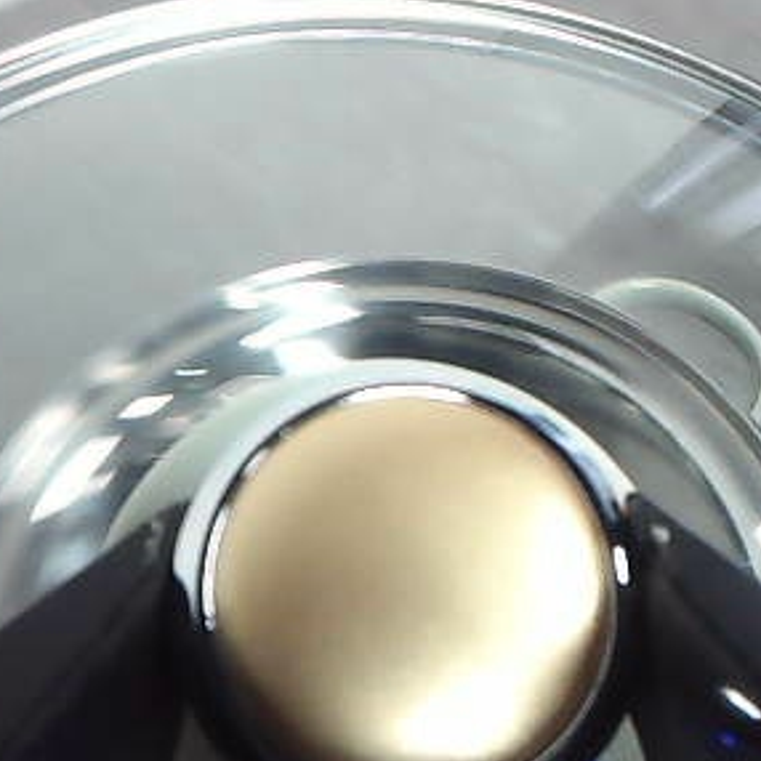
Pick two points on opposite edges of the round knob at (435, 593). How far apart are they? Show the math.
Real span ~ 3.6 cm
Edges: (214, 593), (613, 593)
Apparent span = 613 - 214 = 399 px
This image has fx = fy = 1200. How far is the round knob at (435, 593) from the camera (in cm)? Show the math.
Depth = focal length * real span / apparent span = 1200 * 3.6 / 399 = 10.8 cm
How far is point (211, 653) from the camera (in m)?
0.10
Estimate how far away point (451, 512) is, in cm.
11.0
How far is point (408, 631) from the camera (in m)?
0.10
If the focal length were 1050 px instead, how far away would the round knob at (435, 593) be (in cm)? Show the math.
Depth = focal length * real span / apparent span = 1050 * 3.6 / 399 = 9.5 cm
